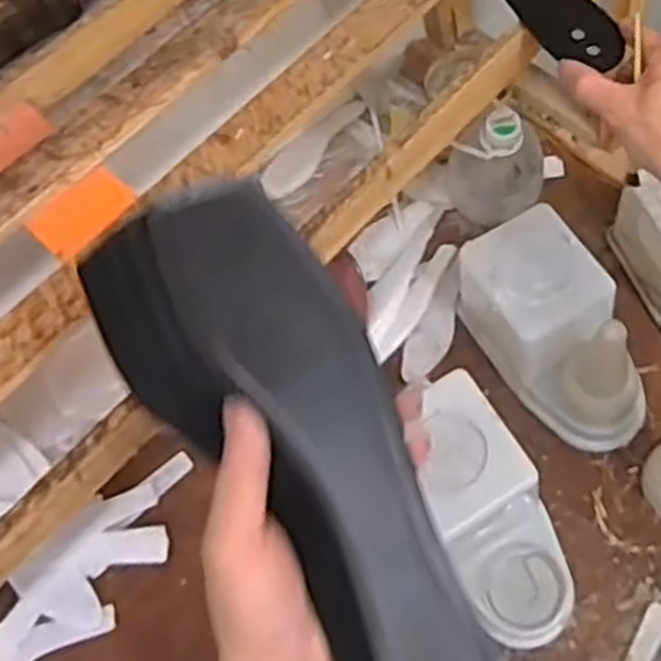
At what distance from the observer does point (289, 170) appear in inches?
35.83

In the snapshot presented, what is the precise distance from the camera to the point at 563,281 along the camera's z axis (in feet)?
2.417

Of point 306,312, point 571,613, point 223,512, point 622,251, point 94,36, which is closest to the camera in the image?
point 223,512

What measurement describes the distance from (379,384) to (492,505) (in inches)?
12.17

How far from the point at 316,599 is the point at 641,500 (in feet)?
1.507

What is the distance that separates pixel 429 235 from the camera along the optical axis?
89.3 centimetres

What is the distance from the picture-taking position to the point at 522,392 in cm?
81.1

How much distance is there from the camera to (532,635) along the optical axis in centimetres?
71.4

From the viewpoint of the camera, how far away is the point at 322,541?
0.395 m

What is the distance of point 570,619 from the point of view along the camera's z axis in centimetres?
74.0

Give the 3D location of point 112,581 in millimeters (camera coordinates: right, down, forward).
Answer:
(-187, 217, 824)

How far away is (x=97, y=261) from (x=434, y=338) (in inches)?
18.71

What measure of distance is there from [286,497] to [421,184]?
1.907ft

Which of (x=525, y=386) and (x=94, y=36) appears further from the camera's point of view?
(x=525, y=386)

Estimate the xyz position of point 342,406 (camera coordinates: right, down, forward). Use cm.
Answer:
(0.6, 3.4, 40.9)

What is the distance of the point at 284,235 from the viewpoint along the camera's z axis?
0.424 m

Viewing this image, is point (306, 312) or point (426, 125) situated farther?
point (426, 125)

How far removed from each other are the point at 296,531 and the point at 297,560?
0.041 ft

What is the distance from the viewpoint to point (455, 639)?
38.7 cm

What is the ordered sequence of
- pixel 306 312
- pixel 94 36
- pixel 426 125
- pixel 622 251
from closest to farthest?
pixel 306 312 < pixel 426 125 < pixel 94 36 < pixel 622 251

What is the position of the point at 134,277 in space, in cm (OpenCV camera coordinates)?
(-8.9, -2.5, 41.7)

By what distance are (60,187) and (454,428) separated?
1.120ft

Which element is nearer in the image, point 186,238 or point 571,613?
point 186,238
